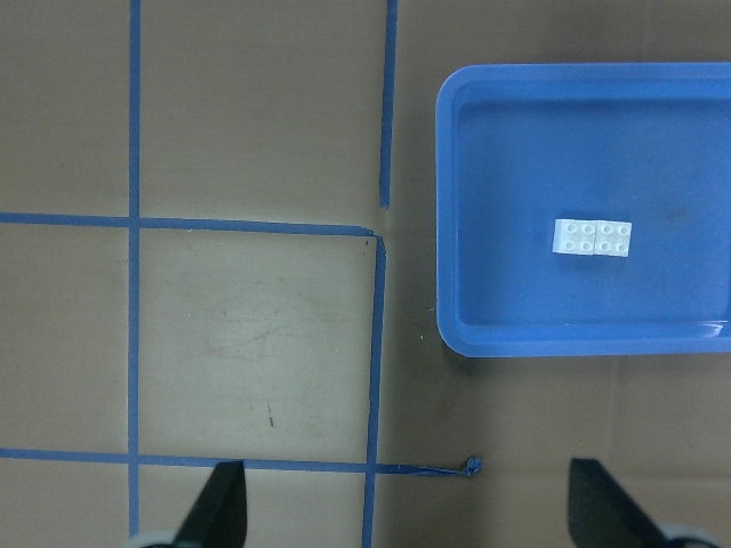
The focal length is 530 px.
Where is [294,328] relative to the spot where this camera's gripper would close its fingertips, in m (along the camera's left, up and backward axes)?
(0.086, 0.006, -0.366)

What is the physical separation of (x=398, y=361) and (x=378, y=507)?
6.07 inches

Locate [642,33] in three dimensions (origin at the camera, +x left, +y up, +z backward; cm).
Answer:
(-26.0, 23.0, -50.0)

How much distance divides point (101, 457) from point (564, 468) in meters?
0.473

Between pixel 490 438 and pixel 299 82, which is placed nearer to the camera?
pixel 299 82

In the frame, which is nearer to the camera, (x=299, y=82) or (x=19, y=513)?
(x=299, y=82)

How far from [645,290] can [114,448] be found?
0.555 meters

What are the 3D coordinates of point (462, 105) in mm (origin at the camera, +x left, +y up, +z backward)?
(-89, 162, -503)

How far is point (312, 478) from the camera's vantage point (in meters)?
0.541

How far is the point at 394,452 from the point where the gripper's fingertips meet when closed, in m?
0.398

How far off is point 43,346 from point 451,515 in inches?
17.55

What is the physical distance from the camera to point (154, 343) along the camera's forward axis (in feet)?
1.729

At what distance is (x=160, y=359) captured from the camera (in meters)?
0.529

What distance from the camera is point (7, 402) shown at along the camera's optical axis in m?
0.532

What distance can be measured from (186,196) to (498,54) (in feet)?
1.077

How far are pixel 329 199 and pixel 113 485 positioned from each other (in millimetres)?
366

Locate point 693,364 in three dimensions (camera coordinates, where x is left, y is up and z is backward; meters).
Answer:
(-0.326, -0.089, -0.530)

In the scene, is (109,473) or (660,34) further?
(109,473)

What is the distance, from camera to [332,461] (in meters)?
0.539

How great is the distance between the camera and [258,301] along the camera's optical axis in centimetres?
52.4

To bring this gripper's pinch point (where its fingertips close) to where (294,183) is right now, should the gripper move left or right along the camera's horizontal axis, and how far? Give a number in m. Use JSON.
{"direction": "left", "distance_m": 0.084}

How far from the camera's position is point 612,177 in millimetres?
511

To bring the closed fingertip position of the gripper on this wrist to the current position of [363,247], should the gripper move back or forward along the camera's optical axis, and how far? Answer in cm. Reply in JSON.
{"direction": "forward", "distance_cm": 35.9}

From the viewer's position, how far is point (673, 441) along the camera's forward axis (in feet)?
1.764

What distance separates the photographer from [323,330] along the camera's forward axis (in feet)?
1.728
